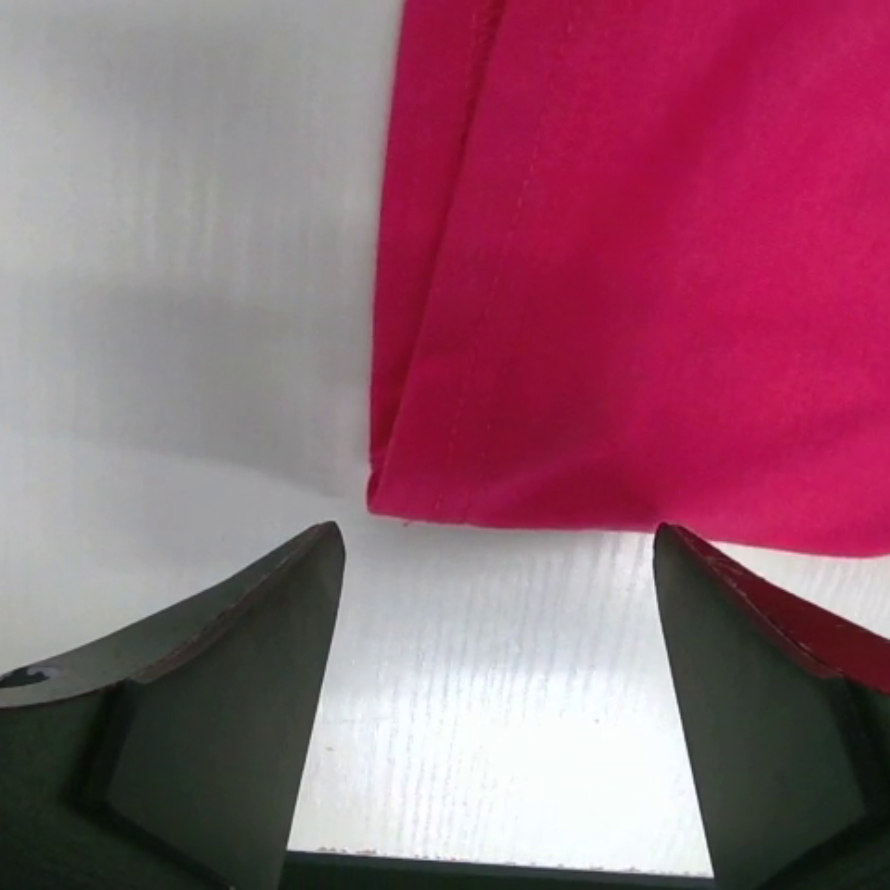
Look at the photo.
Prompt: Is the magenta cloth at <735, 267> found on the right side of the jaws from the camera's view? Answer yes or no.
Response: yes

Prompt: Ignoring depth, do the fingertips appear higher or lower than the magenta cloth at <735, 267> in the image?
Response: lower

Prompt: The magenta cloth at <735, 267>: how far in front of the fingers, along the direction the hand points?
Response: about 1.6 inches

